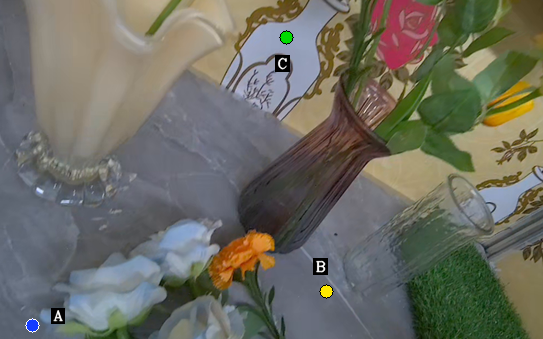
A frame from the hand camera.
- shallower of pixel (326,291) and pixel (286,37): Pixel (326,291)
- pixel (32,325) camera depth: 30.3 cm
